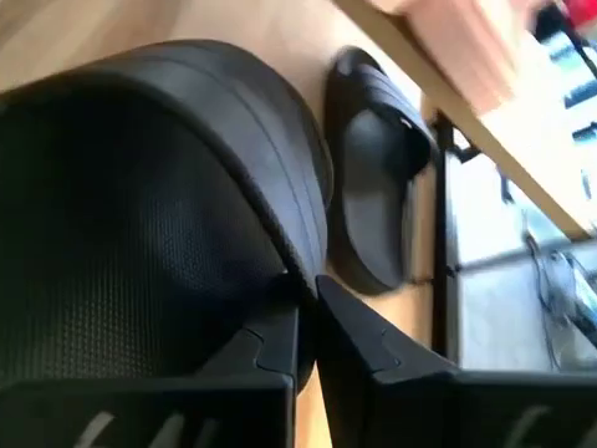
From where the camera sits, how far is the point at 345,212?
0.32 meters

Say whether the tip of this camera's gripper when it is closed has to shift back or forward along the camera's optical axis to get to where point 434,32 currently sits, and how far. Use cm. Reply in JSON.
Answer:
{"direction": "forward", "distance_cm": 9.3}

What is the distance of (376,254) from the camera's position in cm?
33.2

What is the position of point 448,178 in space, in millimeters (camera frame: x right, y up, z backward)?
(179, 55, -499)

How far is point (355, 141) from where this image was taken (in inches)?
13.94

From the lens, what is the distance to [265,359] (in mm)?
63

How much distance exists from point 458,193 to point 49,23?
0.45 m

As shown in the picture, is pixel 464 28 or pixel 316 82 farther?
pixel 316 82

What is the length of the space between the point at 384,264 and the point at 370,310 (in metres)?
0.26

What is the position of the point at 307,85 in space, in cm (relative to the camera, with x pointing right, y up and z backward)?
(0.8, 13.1, -38.3)

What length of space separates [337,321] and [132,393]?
0.162 feet

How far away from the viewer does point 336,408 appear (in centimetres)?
7.7

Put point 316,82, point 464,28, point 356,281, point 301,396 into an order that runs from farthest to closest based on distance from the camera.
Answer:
point 316,82
point 356,281
point 301,396
point 464,28

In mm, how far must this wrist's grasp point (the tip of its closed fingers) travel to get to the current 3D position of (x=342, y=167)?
235

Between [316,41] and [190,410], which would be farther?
[316,41]

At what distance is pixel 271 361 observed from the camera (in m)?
0.06

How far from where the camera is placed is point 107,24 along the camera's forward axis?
258 mm

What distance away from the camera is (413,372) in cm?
6.0

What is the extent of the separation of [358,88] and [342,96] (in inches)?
0.59

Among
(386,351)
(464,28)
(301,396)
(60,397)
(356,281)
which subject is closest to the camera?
(60,397)

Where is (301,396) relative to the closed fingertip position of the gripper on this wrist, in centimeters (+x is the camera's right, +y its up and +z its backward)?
(-0.1, -9.7, -16.1)

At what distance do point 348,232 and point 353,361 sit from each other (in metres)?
0.25

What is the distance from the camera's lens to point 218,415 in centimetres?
3.5

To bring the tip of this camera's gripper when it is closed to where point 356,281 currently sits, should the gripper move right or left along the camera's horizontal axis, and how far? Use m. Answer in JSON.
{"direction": "right", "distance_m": 0.043}

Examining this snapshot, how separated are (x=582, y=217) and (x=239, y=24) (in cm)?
33.1

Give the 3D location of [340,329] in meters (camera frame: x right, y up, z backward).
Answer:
(0.008, -0.019, -0.075)

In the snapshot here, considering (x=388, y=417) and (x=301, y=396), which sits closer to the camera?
(x=388, y=417)
